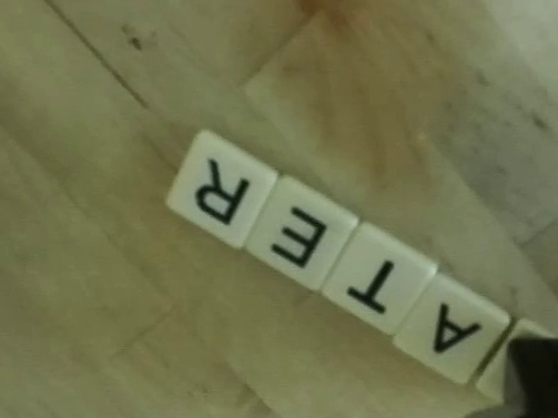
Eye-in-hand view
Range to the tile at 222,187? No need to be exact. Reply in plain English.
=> In camera coordinates, the tile at 222,187 has a depth of 17cm.
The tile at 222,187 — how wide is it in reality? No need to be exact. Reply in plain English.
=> The tile at 222,187 has a width of 2cm.
